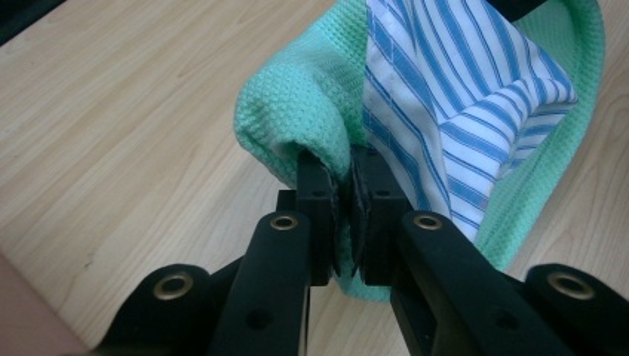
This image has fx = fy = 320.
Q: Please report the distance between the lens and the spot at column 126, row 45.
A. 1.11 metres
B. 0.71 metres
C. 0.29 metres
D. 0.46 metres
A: C.
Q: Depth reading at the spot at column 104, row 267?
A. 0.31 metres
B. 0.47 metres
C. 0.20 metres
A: C.
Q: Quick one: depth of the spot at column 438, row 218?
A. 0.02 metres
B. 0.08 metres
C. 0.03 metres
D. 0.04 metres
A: B.
